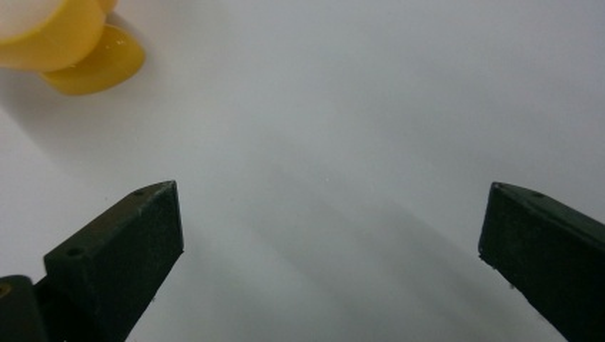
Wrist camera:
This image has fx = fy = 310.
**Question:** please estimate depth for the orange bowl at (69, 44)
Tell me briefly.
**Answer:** The camera sees the orange bowl at (69, 44) at a depth of 117 millimetres.

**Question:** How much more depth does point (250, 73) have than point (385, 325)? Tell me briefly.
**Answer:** Taking point (385, 325) as the reference, point (250, 73) is farther away by 46 millimetres.

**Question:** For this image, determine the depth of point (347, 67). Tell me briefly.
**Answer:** The distance between the lens and point (347, 67) is 160 millimetres.

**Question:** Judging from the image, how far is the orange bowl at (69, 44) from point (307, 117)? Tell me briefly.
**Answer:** The direct distance between the orange bowl at (69, 44) and point (307, 117) works out to 100 millimetres.

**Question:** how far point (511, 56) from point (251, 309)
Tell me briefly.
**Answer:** The actual distance between point (511, 56) and point (251, 309) is close to 173 millimetres.

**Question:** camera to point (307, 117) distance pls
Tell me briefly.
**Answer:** From where the picture was taken, point (307, 117) is about 150 millimetres away.

